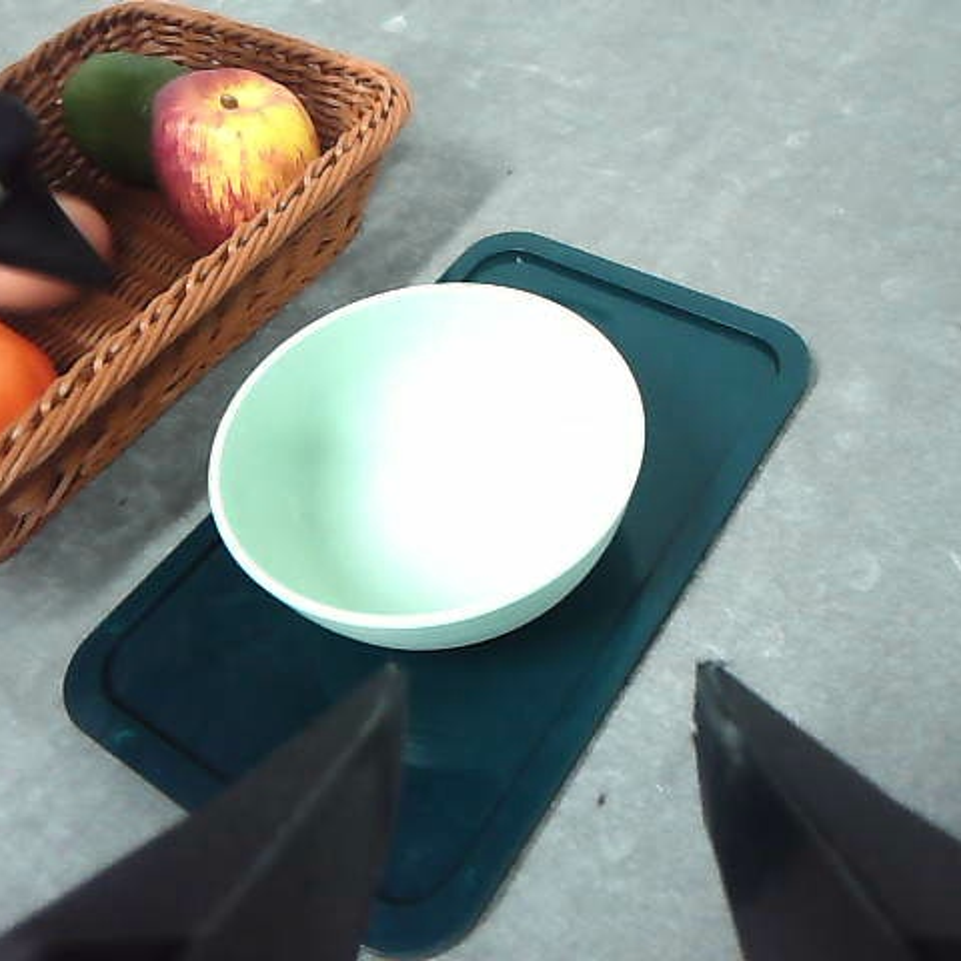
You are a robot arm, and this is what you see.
Prompt: In a list sorted by increasing x-coordinate, would an object exactly at the image centre come after or before the green fruit located at x=109, y=95?
Response: After

Prompt: If a flashlight at the red-yellow apple were aimed straight at the egg located at x=5, y=289, which way across the photo would its beam point, left or right?
Response: Left

Prompt: Turning the camera which way, right or left, would fail to move the tray located at x=201, y=671 toward the centre of the frame?
Response: Right

Prompt: If you rescaled a life-size picture of the red-yellow apple to the real size of the bowl located at x=423, y=469, would it get smaller?
Response: No

Prompt: If the egg located at x=5, y=289 were exchanged with the red-yellow apple, would the egg located at x=5, y=289 have to travel rightward in the camera's view?
Response: Yes

Prompt: Which would need a bigger patch of clear table to be put down, the red-yellow apple or the bowl located at x=423, y=469?
Response: The bowl

